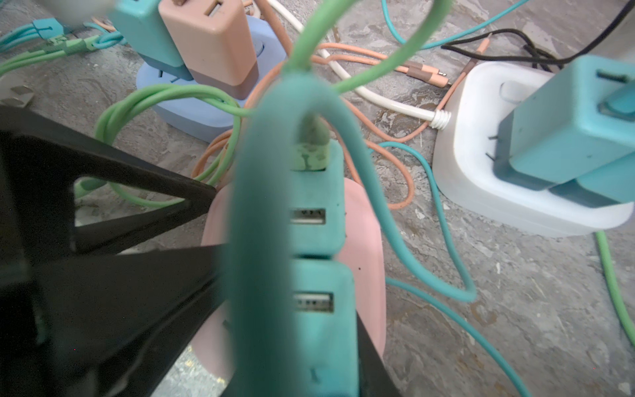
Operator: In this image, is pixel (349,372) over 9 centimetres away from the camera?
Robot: no
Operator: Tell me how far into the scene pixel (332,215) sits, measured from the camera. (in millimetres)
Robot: 72 millimetres
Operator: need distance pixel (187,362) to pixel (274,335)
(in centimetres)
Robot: 11.5 centimetres
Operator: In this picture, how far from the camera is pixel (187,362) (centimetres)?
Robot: 12.9 centimetres
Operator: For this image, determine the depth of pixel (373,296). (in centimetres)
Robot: 8.6 centimetres
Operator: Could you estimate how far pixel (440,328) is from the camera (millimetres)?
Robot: 130 millimetres
